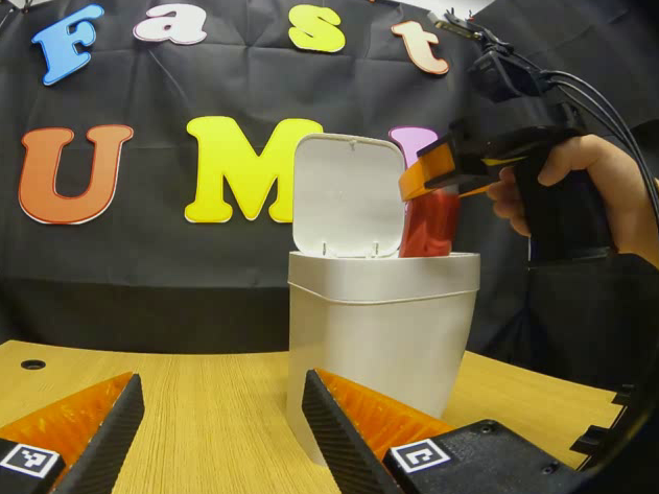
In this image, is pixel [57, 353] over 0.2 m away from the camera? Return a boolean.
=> True
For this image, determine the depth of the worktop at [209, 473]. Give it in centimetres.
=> 26.3
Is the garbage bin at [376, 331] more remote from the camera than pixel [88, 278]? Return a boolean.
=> False
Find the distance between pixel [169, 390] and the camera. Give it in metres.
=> 0.443
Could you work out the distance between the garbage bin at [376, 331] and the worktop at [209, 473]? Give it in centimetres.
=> 24.5
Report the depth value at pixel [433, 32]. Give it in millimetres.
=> 986
